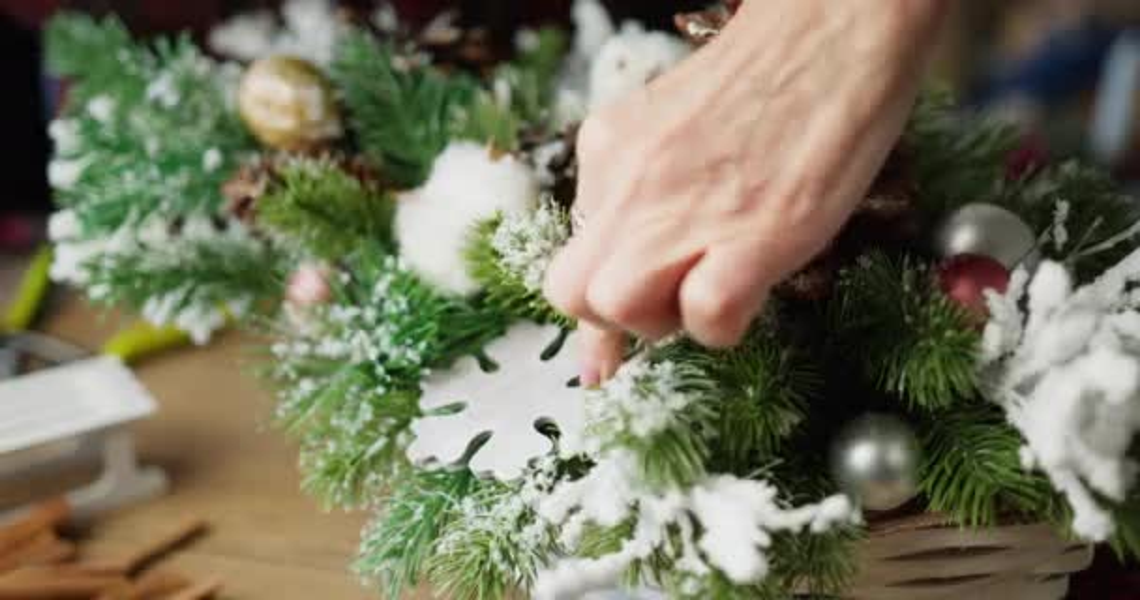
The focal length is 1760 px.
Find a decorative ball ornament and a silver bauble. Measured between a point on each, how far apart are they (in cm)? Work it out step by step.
Decorative ball ornament: at (289, 104), depth ≈ 81.2 cm
Silver bauble: at (987, 235), depth ≈ 66.3 cm
Difference in the image plane ≈ 29.5 cm
Depth difference = 81.2 - 66.3 = 14.9 cm
Distance = √(difference in the image plane² + depth difference²) = √(29.5² + 14.9²) = 33.0 cm
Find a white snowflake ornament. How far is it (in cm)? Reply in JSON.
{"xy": [501, 404], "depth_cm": 66.8}
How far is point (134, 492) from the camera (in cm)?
77.7
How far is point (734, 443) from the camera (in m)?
0.59
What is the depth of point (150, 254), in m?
0.82
